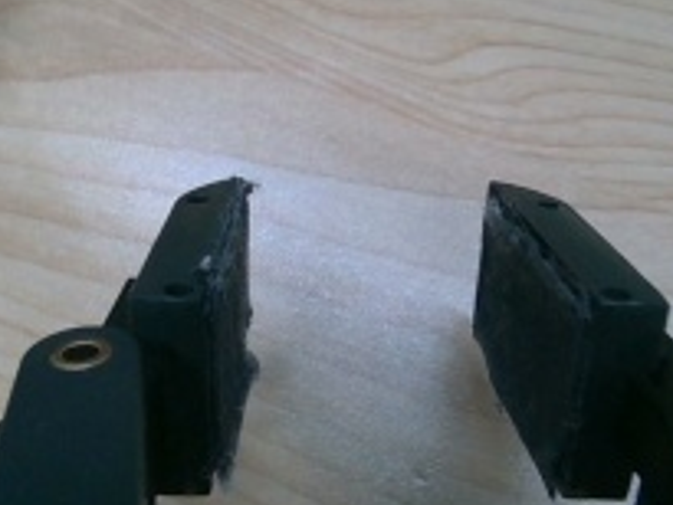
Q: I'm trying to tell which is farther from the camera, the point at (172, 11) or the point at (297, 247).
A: the point at (172, 11)
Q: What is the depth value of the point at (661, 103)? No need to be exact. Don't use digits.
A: fourteen centimetres
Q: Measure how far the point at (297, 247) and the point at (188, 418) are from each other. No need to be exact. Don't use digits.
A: five centimetres
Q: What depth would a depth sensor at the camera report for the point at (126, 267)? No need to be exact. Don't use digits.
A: twelve centimetres
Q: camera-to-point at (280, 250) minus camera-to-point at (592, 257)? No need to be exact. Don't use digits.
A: five centimetres
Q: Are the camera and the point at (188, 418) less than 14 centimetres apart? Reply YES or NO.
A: YES
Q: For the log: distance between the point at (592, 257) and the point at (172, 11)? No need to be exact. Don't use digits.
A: eleven centimetres
